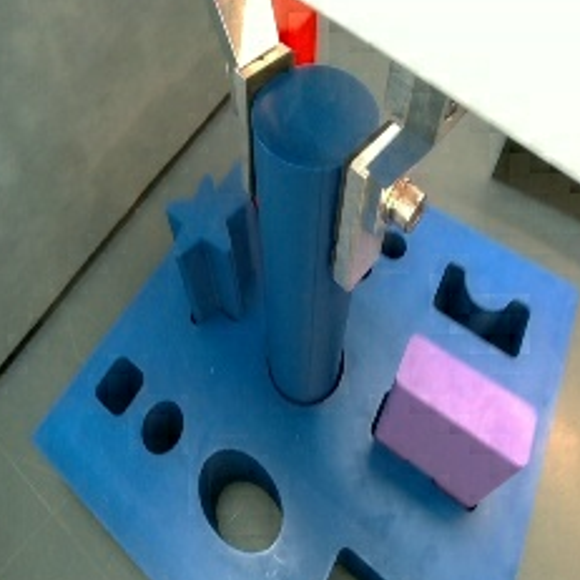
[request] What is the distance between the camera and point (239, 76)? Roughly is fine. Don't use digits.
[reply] Fourteen centimetres
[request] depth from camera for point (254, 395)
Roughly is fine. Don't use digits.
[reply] Twenty-one centimetres
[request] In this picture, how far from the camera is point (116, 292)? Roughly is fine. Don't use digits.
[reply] Thirty-one centimetres
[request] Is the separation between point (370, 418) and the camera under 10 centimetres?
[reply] No
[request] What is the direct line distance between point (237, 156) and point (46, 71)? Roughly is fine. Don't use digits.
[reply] Sixteen centimetres
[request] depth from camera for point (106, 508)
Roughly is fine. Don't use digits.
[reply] Nineteen centimetres
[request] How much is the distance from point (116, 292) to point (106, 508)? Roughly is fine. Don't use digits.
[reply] Fifteen centimetres
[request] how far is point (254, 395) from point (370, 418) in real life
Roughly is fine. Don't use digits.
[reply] Six centimetres
